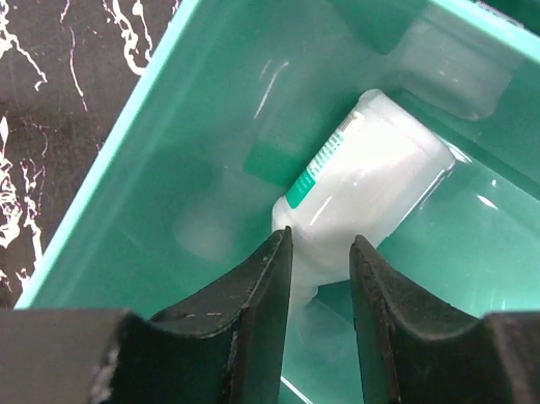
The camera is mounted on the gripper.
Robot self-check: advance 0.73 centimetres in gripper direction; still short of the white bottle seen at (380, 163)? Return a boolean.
True
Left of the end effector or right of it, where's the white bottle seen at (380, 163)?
Right.
